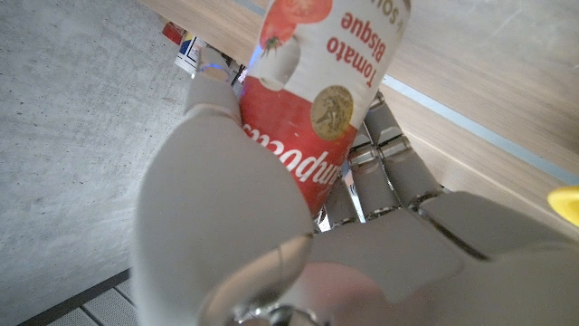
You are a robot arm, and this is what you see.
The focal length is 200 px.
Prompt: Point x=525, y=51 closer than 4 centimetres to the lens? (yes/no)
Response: No

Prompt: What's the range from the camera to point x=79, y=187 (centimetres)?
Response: 96.7 centimetres

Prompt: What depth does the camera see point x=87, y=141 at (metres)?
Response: 0.894 metres

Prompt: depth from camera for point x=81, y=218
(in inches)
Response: 41.8 inches

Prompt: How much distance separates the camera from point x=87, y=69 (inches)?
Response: 30.0 inches

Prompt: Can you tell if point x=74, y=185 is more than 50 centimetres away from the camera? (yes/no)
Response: Yes

